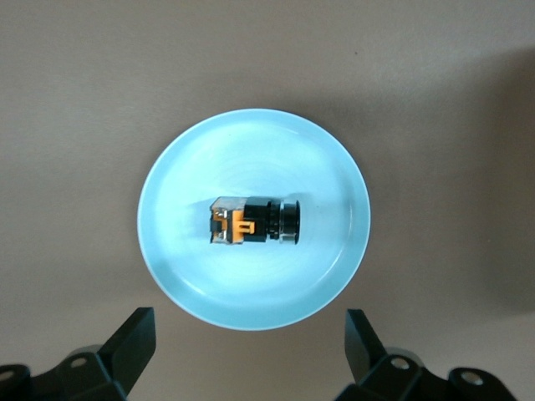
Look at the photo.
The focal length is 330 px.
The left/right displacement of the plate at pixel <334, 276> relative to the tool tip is 0.067 m to the right.
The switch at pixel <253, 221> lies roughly 0.086 m from the fingertips.
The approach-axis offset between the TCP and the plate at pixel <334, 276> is 0.119 m.
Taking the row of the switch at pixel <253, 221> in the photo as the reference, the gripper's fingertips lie below it.
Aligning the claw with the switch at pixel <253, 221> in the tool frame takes 0.002 m to the left and 0.043 m up.
